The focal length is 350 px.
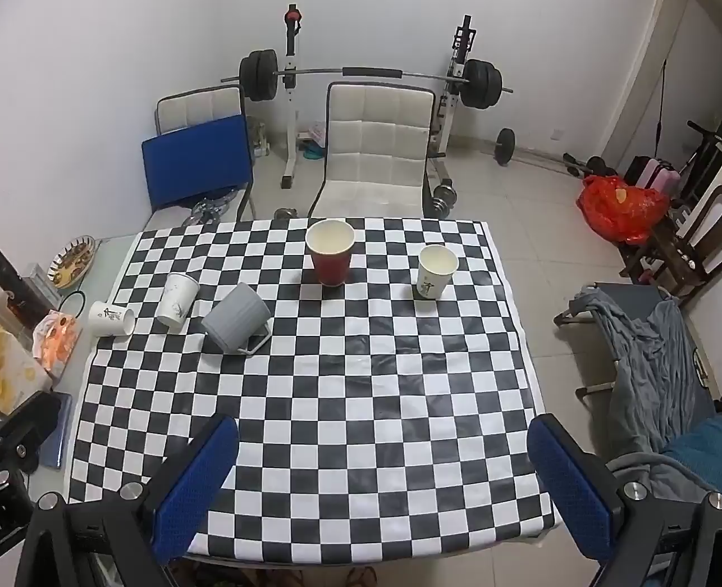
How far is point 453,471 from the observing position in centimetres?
48.3

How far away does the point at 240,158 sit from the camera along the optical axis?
132.8cm

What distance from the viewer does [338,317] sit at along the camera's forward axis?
65.3cm

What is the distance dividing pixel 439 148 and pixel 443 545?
227.0cm

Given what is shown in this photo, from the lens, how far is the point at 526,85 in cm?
204.8

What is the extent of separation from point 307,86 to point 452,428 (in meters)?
2.33

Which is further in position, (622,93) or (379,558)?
(622,93)

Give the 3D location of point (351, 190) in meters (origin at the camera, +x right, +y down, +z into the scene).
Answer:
(-0.044, -0.426, 1.396)

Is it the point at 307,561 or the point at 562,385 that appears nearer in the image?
the point at 307,561

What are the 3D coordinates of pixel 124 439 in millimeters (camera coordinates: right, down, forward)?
(-435, 252, 480)

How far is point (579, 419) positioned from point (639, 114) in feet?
8.99

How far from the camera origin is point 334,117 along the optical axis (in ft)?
4.04

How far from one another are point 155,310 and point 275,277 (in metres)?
0.28

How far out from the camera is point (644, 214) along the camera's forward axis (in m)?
1.69

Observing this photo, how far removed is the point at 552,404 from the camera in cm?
131.1

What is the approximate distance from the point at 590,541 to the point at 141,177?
1.60 meters

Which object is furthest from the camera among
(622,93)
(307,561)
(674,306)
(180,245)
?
(622,93)

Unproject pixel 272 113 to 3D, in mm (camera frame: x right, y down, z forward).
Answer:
(-664, -1322, 2245)

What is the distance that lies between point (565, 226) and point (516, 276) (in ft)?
2.44

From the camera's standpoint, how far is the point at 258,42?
1.75m

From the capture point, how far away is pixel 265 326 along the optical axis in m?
0.62

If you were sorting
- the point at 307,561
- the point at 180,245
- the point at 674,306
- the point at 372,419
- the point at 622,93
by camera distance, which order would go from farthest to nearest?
the point at 622,93
the point at 674,306
the point at 180,245
the point at 372,419
the point at 307,561
